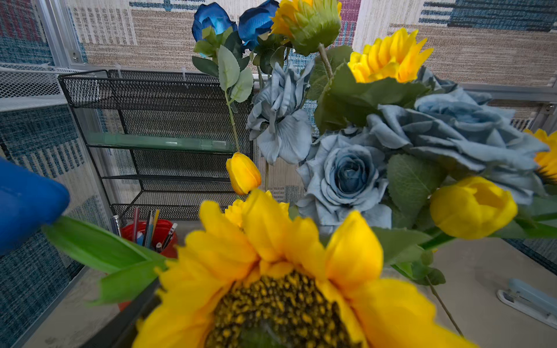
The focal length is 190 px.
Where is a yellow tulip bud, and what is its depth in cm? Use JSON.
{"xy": [473, 208], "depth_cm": 10.7}
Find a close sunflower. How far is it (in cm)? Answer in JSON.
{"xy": [393, 52], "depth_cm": 15.7}
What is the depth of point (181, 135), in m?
0.50
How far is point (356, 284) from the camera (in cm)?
5.5
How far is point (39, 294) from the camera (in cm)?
40.2
